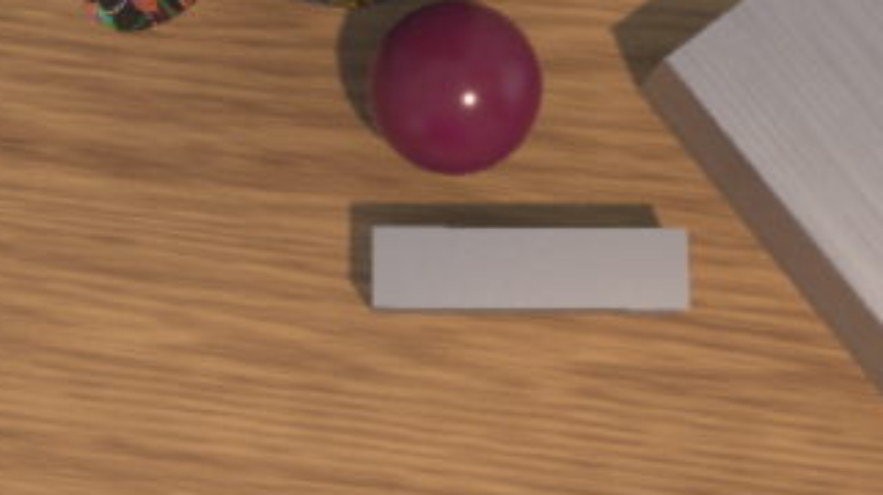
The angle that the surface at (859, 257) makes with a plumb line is 90 deg.
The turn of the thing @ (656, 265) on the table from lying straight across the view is 0 deg.
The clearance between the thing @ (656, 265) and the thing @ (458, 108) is 12mm.
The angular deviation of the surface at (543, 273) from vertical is 90 deg.
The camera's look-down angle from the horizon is 82 deg.
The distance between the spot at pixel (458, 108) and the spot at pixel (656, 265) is 58mm.
